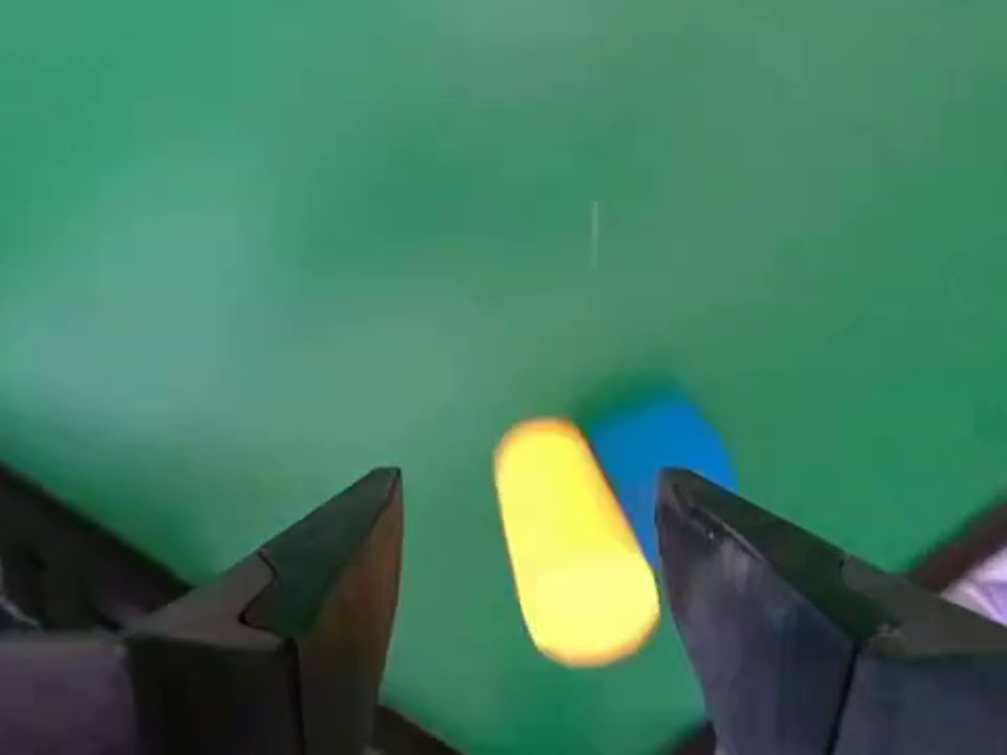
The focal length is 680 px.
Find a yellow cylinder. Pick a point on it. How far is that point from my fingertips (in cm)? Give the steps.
Where the fingertips would meet: pixel (537, 502), depth ≈ 11.0 cm
Yellow cylinder: pixel (573, 537), depth ≈ 14.8 cm
Forward = object depth - fingertip depth = 14.8 - 11.0 = 3.8 cm
Right of the fingertips ≈ 1.2 cm
Down from the fingertips ≈ 1.5 cm
Straight-line distance = √(forward² + right² + down²) = √(3.8² + 1.2² + 1.5²) = 4.3 cm
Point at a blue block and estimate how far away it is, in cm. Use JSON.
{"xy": [659, 449], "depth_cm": 18.2}
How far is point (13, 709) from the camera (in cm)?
3.6
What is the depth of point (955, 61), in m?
0.17
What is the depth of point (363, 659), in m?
0.08
